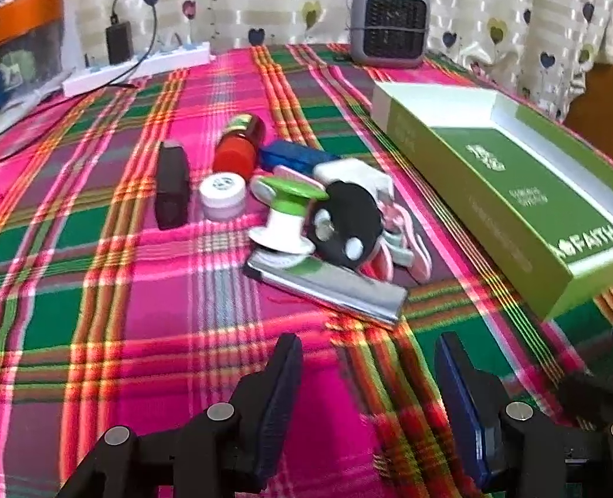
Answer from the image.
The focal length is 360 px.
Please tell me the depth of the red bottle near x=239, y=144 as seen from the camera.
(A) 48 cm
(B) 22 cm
(B)

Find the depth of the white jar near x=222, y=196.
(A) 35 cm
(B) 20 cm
(B)

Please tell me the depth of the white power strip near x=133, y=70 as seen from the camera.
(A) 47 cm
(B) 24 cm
(A)

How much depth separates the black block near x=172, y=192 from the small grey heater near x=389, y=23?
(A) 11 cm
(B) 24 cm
(B)

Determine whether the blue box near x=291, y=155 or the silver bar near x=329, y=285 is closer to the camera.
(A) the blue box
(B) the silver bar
(B)

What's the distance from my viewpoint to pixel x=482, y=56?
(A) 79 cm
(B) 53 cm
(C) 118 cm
(A)

